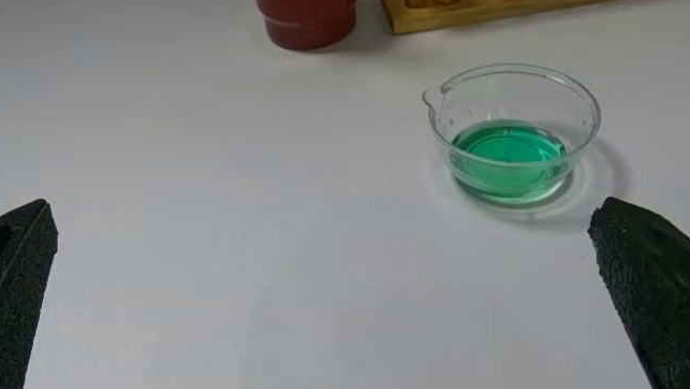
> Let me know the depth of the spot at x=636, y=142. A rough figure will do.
around 16 inches
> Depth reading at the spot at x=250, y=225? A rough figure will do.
around 15 inches
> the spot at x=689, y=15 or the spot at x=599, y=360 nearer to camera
the spot at x=599, y=360
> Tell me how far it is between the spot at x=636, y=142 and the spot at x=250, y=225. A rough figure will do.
around 9 inches
